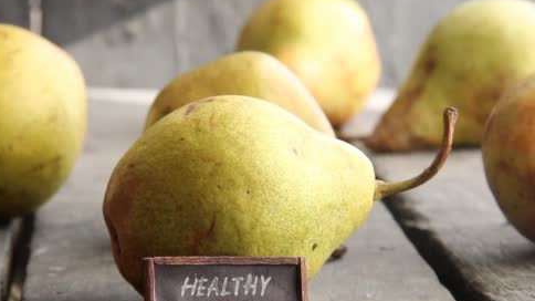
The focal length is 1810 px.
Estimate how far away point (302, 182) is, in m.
0.585
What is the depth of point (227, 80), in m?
0.707
